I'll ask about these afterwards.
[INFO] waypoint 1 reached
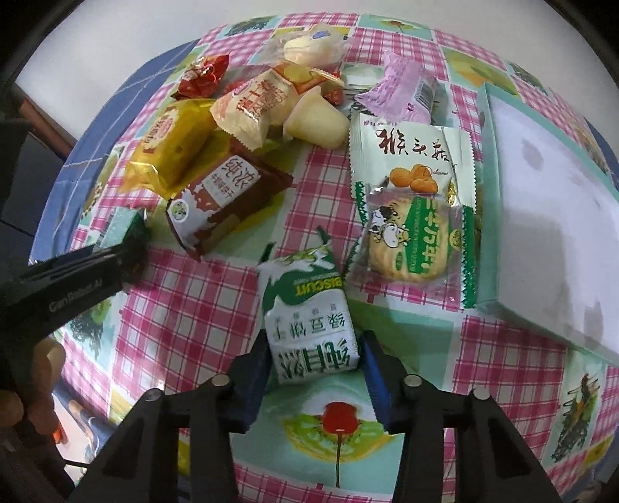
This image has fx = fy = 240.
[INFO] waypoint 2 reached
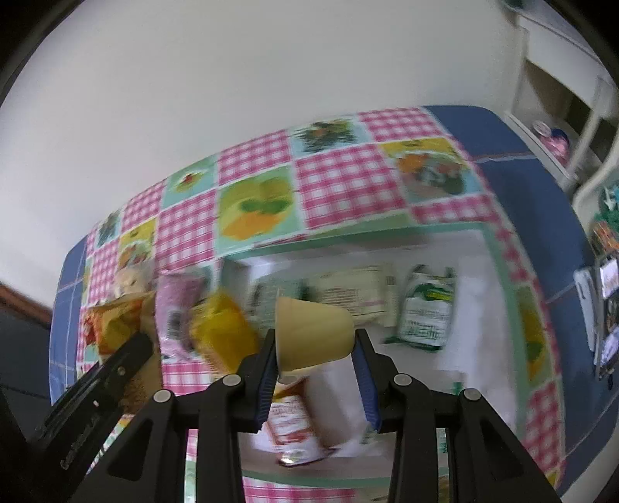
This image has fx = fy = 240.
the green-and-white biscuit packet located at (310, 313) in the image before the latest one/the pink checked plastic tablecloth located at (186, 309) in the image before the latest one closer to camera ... The green-and-white biscuit packet
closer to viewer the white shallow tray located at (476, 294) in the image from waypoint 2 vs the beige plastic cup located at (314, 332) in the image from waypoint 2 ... The beige plastic cup
